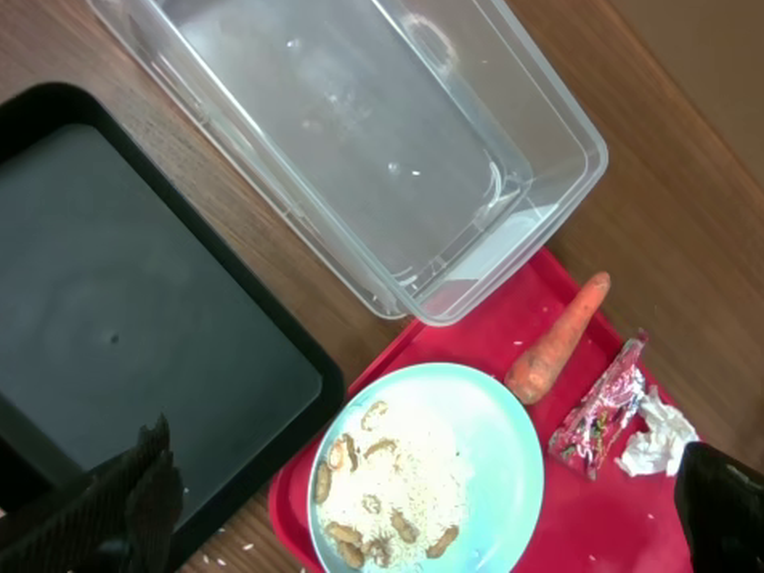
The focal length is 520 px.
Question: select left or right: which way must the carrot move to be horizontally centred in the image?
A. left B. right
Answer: A

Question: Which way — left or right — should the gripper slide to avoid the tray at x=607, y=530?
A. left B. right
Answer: A

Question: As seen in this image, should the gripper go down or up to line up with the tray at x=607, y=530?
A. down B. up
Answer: A

